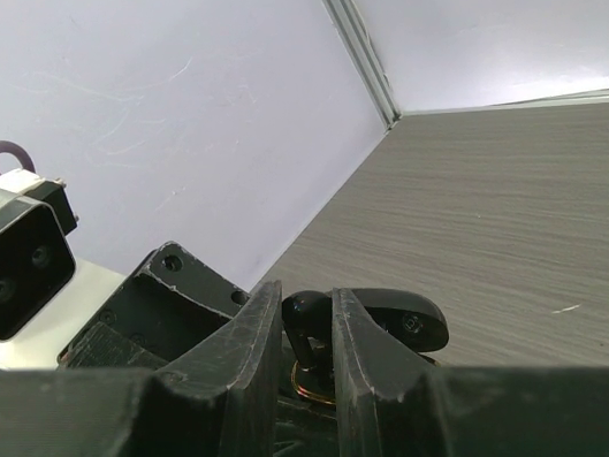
Checking: how far is the spot at pixel column 104, row 67 from my camera right now in millimeters? A rough figure will do. Write numbers in words.
five hundred ninety-three millimetres
which is nearer, the spot at pixel column 235, row 411 or the spot at pixel column 593, row 335
the spot at pixel column 235, row 411
Which is further into the scene, the spot at pixel column 579, row 389 or the spot at pixel column 434, row 237?
the spot at pixel column 434, row 237
Not the pixel distance, the real one: how far is the spot at pixel column 104, row 67 from the spot at pixel column 579, row 389 in millimeters? A rough figure will do. Write numbers in words.
six hundred sixty-four millimetres
The spot at pixel column 74, row 58 is less than 300 millimetres from camera, true?
no
